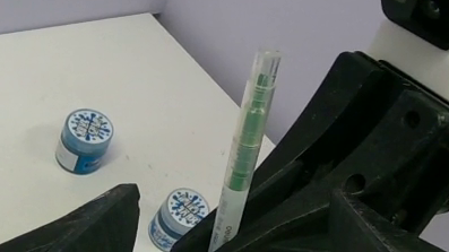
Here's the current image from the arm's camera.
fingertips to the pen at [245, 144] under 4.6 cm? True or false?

True

